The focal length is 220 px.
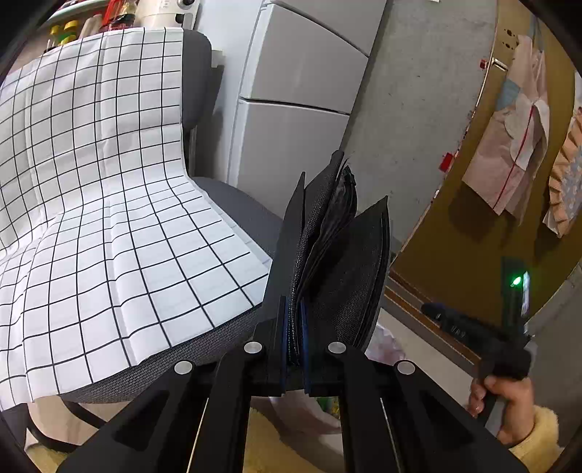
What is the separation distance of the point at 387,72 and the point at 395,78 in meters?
0.044

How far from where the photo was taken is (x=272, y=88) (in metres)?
0.444

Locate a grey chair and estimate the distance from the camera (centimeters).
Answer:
(233, 204), 35.4 centimeters

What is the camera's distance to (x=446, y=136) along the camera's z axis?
61.6 cm

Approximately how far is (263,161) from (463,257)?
0.804 meters

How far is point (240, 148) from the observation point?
507 millimetres

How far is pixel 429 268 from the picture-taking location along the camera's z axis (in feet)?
2.703

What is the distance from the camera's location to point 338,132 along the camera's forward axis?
29.94 inches

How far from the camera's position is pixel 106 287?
182mm

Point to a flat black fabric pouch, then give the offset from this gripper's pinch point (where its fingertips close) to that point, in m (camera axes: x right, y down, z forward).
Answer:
(327,233), offset (0.021, -0.043, 0.003)

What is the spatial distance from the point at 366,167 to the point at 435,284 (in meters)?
0.594

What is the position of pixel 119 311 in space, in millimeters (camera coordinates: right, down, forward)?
(-175, 64, 169)

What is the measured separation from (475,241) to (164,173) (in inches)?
38.87

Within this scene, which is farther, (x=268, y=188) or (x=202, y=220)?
(x=268, y=188)

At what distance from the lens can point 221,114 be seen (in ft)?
1.674

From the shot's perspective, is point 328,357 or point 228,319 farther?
point 228,319

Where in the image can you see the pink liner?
[386, 342]

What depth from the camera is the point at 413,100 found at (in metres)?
0.633

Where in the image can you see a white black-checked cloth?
(91, 204)

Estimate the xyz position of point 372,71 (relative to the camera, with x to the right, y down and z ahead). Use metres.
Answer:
(0.326, -0.723, 0.665)
